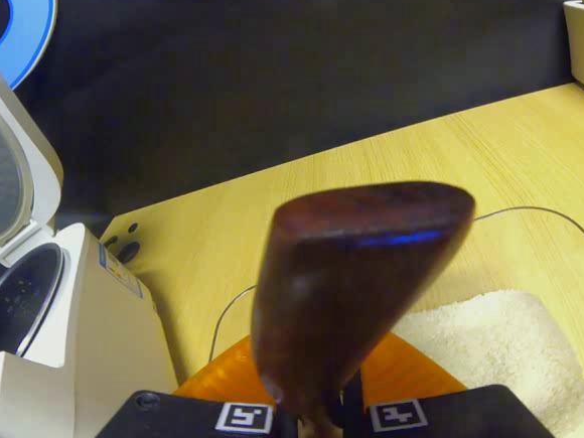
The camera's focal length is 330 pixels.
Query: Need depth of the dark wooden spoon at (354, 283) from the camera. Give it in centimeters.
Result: around 4.8 centimeters
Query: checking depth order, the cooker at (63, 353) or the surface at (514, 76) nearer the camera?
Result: the cooker at (63, 353)
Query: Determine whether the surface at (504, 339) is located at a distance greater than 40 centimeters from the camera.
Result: no
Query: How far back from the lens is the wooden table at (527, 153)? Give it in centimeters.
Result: around 31.3 centimeters
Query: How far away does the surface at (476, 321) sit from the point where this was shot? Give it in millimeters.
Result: around 190 millimeters
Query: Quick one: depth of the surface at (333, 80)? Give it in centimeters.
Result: around 36.9 centimeters
